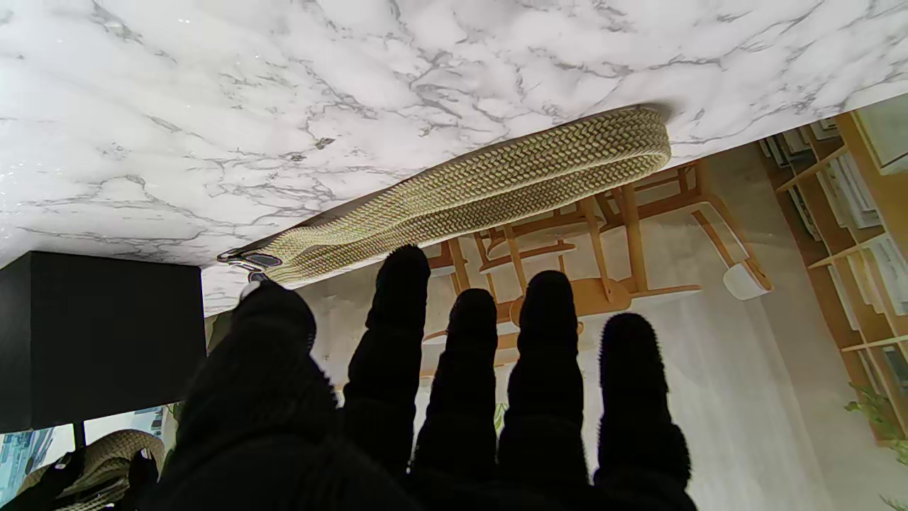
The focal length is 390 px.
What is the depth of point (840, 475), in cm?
45.1
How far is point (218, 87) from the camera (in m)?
0.179
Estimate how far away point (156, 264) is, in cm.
40.2
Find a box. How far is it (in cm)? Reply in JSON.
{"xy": [100, 333], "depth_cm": 34.8}
